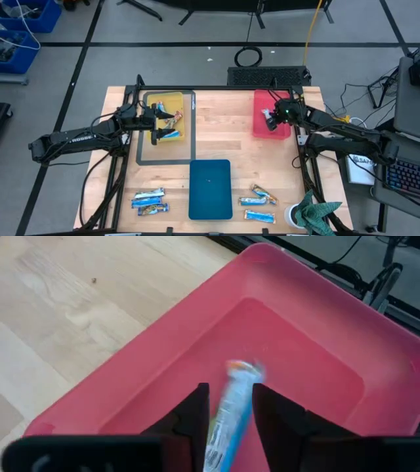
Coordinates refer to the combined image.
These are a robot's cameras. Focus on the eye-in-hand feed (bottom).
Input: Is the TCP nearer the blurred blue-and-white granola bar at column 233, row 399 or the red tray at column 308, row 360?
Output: the blurred blue-and-white granola bar
